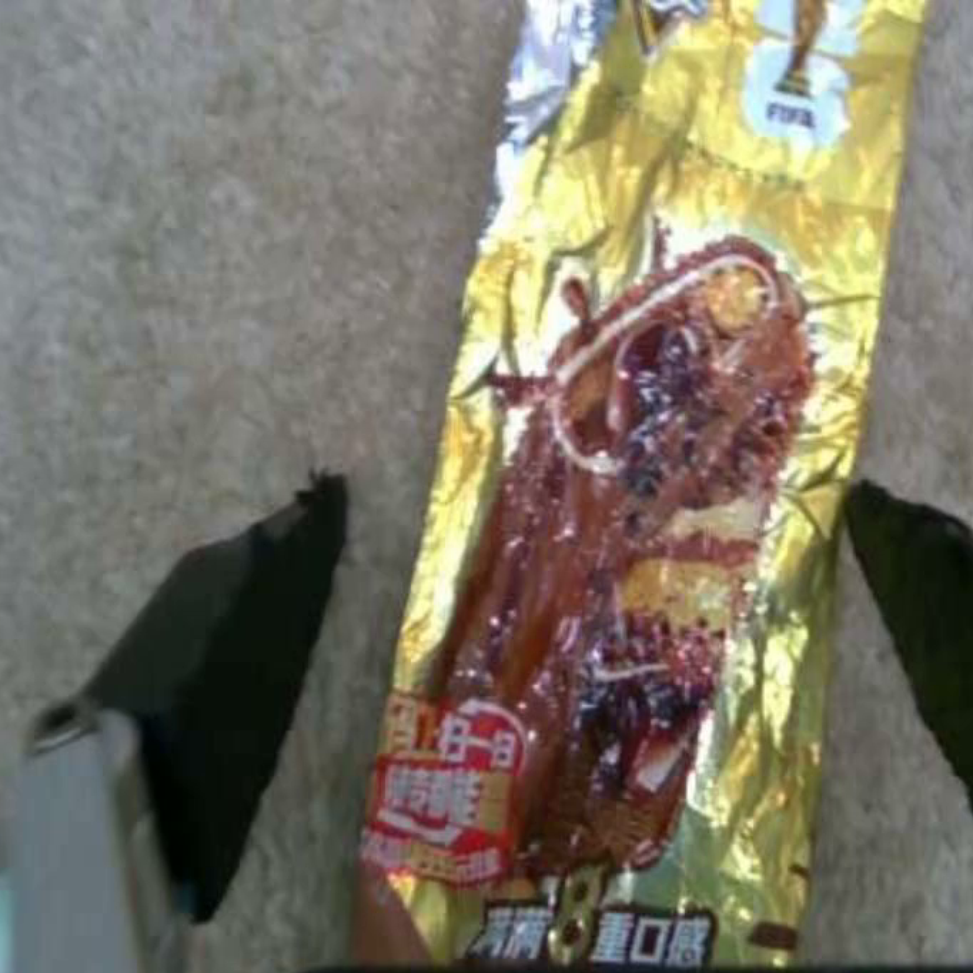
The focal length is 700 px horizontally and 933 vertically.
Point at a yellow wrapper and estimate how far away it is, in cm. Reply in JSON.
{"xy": [598, 768], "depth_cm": 10.1}
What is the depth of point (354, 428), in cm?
11.5
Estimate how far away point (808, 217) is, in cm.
12.1
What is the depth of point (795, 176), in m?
0.123
